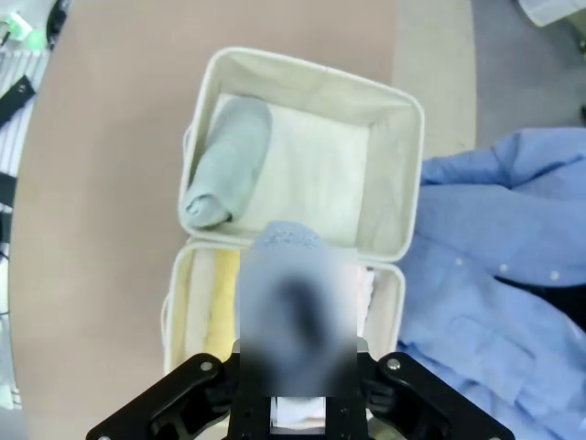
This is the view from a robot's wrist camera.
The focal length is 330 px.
> How far does the camera sit from the spot at pixel 261,363 in inches? A rough figure will do. Return JSON.
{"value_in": 4}
> For my depth test, please say which of the spot at pixel 450,191 and the spot at pixel 548,335 is the farther object. Return JSON.
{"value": "spot at pixel 450,191"}
> Camera-to-spot at pixel 70,326 range in inches? A rough figure will do. Return JSON.
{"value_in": 17}
